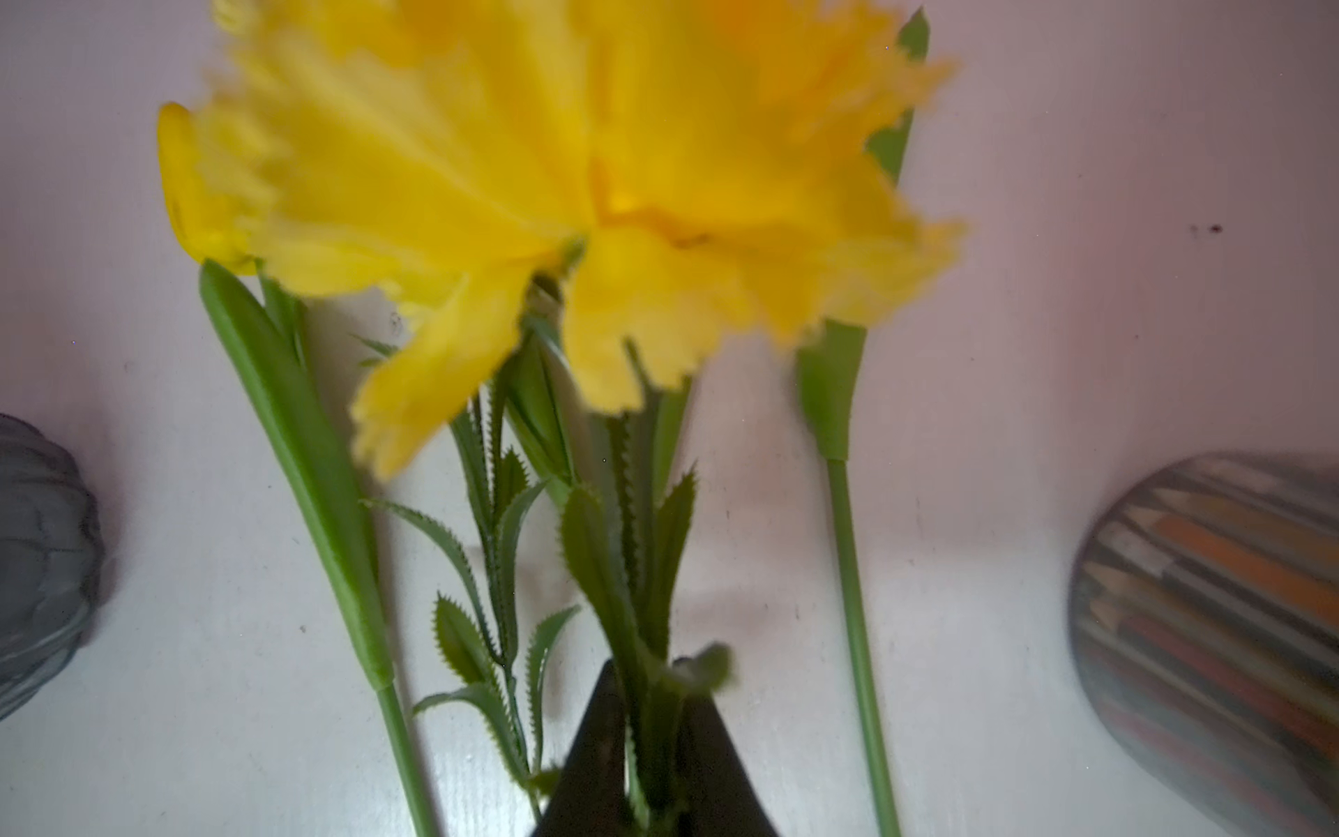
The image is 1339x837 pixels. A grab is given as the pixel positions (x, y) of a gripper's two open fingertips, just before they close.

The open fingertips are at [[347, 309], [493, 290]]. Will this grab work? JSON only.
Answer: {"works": false, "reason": "misses"}

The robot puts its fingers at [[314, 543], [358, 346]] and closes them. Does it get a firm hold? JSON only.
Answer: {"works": false, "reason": "slips"}

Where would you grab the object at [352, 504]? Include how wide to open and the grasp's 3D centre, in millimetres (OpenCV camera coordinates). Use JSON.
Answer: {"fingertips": [[268, 460], [408, 442]], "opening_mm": 47, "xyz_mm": [-95, 10, 144]}

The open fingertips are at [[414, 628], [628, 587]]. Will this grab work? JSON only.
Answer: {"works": true}

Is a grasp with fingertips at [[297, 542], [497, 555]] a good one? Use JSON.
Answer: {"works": false, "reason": "slips"}

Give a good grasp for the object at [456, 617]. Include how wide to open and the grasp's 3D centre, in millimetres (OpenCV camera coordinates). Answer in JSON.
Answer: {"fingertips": [[433, 649], [592, 551]], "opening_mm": 57, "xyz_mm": [-40, 51, 139]}

